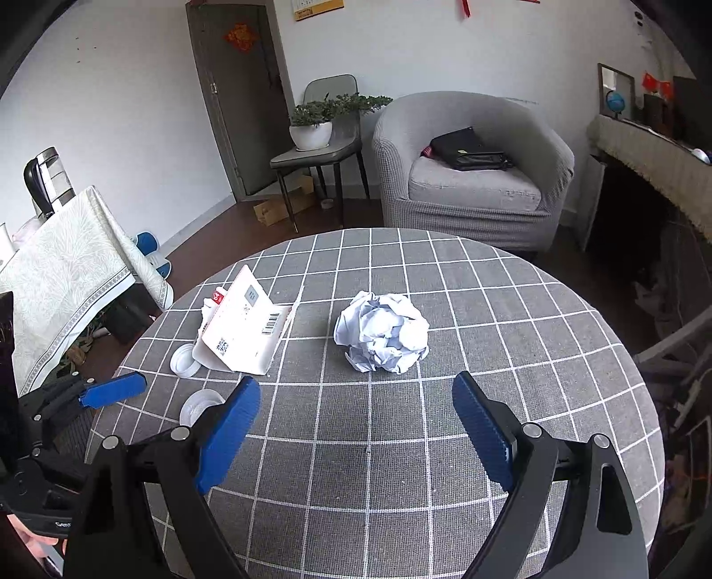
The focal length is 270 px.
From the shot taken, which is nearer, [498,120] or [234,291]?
[234,291]

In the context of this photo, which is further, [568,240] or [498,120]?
[568,240]

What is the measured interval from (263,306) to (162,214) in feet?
6.634

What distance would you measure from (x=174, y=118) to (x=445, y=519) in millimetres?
2405

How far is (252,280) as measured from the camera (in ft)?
0.700

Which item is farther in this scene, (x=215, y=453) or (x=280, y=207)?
(x=280, y=207)

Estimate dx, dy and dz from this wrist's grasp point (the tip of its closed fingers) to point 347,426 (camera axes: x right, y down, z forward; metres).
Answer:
(-0.006, 0.038, 0.021)

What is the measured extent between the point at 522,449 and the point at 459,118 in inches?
54.57

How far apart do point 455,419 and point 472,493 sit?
4.7 centimetres

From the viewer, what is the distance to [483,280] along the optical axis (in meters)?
0.224

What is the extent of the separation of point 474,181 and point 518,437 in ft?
3.041

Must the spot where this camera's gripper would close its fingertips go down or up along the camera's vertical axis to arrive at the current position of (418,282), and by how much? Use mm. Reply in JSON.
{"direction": "up", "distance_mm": 53}

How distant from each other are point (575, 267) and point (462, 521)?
1.281 m

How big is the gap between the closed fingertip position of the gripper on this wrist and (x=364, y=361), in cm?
4.4

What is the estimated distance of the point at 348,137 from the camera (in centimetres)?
127.8

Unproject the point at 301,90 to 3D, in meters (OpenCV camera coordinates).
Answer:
(-0.334, -1.285, 1.290)

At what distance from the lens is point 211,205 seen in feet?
6.475

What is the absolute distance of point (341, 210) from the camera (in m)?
1.272

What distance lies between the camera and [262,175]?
2298 millimetres

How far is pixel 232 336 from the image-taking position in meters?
0.186

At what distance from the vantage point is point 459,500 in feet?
0.348

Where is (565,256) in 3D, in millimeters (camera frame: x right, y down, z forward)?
(990, -206, 1000)

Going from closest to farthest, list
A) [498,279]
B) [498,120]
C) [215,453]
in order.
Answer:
[215,453], [498,279], [498,120]

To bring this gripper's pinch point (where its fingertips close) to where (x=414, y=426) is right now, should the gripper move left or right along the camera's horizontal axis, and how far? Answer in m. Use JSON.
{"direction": "right", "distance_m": 0.033}

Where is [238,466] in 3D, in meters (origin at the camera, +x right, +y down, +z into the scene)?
(-0.073, 0.103, 0.135)

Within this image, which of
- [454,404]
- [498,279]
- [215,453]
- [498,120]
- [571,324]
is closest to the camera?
[215,453]

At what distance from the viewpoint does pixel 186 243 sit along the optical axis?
1770 millimetres
